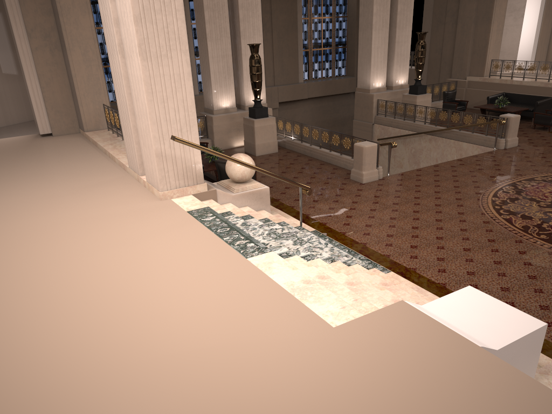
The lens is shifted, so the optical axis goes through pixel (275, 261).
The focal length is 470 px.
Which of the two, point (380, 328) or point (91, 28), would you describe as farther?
point (91, 28)

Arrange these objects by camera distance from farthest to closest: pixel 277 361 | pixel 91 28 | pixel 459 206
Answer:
pixel 91 28
pixel 459 206
pixel 277 361

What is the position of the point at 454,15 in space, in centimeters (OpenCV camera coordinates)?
(679, -938, 1810)

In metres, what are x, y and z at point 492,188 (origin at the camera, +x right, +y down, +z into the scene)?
(4.46, -1.49, 9.76)

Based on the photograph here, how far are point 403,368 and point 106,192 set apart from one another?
5.73 meters

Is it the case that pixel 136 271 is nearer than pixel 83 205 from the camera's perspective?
Yes

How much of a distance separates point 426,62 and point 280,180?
12670mm

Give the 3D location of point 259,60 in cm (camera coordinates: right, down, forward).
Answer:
(-43, -520, 1230)

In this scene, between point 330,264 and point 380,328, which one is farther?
point 330,264

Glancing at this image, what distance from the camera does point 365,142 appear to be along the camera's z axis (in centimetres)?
1046

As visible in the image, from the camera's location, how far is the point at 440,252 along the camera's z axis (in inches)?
285

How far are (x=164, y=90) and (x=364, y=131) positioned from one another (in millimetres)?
11515

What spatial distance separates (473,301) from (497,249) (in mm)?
3196

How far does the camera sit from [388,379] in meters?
3.32

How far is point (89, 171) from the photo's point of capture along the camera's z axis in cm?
869

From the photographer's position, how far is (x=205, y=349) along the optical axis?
147 inches

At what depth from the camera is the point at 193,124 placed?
685 cm

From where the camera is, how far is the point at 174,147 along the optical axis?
684cm

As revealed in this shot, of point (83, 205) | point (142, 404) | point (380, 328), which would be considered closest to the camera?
point (142, 404)

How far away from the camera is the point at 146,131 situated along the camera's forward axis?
22.1ft

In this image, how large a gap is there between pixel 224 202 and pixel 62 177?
3109 mm

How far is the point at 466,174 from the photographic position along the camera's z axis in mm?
10666

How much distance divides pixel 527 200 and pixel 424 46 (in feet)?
26.4
